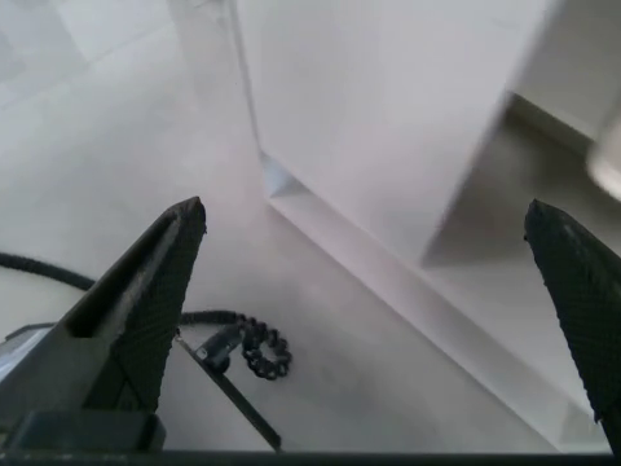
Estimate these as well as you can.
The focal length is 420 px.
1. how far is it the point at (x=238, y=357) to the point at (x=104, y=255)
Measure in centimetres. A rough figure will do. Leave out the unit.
23
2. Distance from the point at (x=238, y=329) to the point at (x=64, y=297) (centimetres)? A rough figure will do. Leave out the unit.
22
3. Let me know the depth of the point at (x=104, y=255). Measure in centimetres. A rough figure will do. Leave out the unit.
57
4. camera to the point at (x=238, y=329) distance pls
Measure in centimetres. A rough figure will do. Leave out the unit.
50
